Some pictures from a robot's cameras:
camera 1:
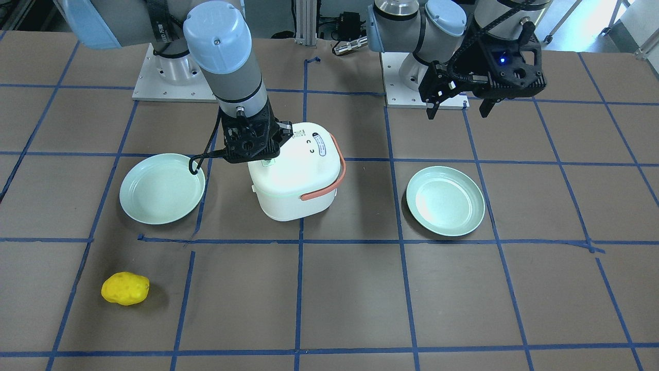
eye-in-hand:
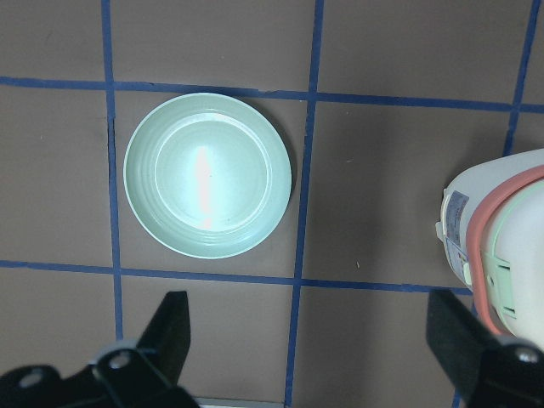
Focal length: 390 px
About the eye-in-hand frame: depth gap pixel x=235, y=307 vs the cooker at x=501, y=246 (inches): 8
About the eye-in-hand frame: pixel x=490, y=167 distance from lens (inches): 17
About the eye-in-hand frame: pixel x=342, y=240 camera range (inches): 20
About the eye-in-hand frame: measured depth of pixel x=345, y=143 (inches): 19
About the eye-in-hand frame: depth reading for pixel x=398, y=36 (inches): 18
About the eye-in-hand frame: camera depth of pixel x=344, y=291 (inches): 20
